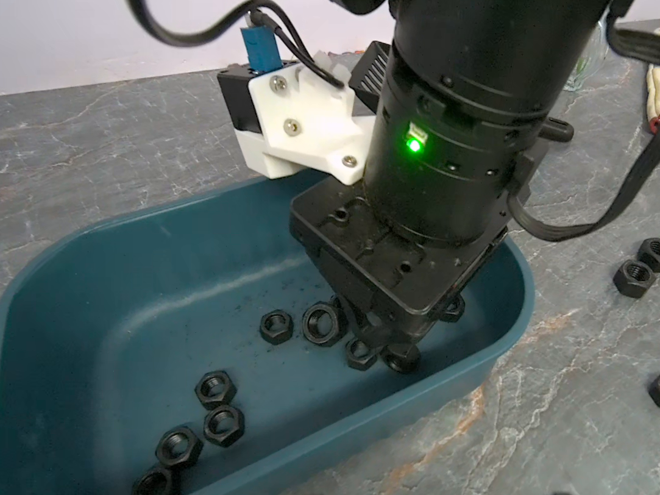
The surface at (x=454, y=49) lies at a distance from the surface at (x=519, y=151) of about 39 millimeters.
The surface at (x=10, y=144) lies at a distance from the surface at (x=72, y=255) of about 246 millimeters.
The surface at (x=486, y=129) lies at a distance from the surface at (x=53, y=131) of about 451 millimeters.
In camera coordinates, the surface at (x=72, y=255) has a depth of 261 millimeters.
